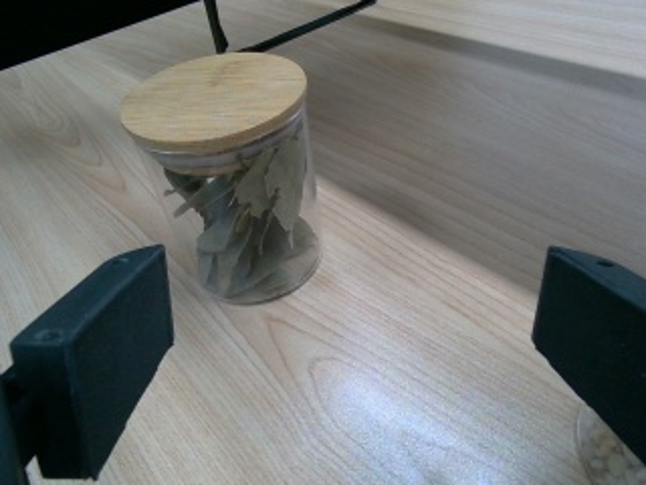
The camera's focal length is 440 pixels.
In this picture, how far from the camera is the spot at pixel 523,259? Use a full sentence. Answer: The camera is separated from the spot at pixel 523,259 by 19.8cm.
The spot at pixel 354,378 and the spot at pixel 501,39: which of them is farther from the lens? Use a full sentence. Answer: Of the pair the spot at pixel 354,378 and the spot at pixel 501,39, the one farther out is the spot at pixel 501,39.
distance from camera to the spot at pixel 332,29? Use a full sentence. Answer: From the viewpoint of this photo, the spot at pixel 332,29 is 42.6cm away.
